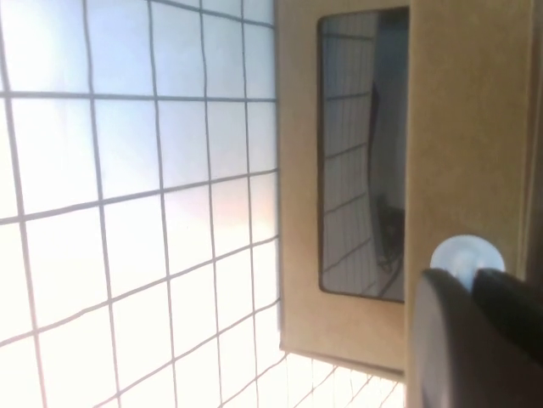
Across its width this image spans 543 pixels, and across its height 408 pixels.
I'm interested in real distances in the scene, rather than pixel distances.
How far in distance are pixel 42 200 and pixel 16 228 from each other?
0.017m

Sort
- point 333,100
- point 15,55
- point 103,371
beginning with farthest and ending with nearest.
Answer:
point 333,100
point 103,371
point 15,55

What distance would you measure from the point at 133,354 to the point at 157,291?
36mm

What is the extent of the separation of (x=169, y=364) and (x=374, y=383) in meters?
0.355

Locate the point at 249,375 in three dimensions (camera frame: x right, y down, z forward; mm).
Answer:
(-11, 122, 378)

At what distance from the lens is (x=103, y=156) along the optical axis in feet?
0.846

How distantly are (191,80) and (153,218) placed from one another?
8.7cm

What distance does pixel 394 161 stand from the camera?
0.349 m

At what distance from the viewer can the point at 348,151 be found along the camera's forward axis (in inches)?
14.29

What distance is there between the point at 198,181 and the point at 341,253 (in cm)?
12.1

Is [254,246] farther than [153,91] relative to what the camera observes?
Yes

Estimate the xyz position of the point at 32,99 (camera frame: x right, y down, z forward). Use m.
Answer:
(-0.101, -0.048, 0.226)

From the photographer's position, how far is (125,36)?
26.6 cm

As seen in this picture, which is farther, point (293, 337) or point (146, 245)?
point (293, 337)

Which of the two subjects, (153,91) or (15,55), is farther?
(153,91)

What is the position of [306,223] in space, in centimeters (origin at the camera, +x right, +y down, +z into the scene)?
(3.2, 1.1, 38.3)

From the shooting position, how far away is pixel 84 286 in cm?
25.4

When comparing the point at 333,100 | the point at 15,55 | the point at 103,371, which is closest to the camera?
the point at 15,55

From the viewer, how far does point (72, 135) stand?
243mm

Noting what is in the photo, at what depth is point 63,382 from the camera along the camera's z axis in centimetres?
24.7

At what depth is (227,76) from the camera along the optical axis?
337mm

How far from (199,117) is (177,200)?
54 mm

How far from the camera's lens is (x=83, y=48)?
24.6cm
